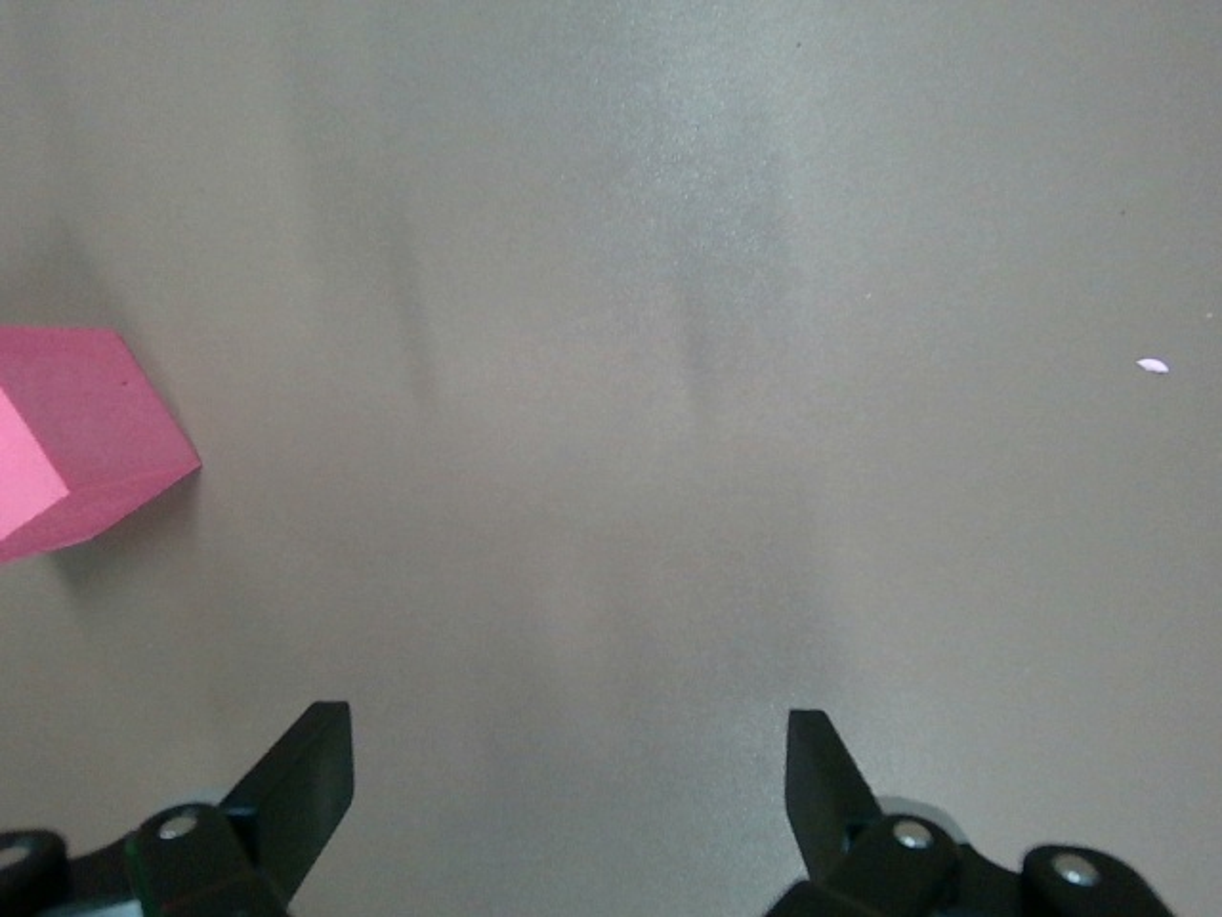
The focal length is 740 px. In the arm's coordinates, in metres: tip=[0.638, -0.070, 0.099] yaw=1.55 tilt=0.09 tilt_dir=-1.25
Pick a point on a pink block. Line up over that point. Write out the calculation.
Pink block: pixel (90, 440)
Going straight down, the gripper lands at: (614, 604)
Gap right in the image ≈ -0.165 m
Gap up in the image ≈ 0.066 m
Image right, in the arm's axes = (cos(yaw), sin(yaw)) = (cos(1.55), sin(1.55)) = (0.021, 1.000)
Image up, in the arm's axes = (-sin(yaw), cos(yaw)) = (-1.000, 0.021)
Move = gap right · image right + gap up · image up = -0.165 · (0.021, 1.000) + 0.066 · (-1.000, 0.021) = (-0.069, -0.164) m
Goal = tip + move = (0.638, -0.070) + (-0.069, -0.164) = (0.569, -0.234) m
Length of the move = √((-0.069)² + (-0.164)²) = 0.178 m
Already lined up (within 0.02 m)? 0.178 ≥ 0.02, so no
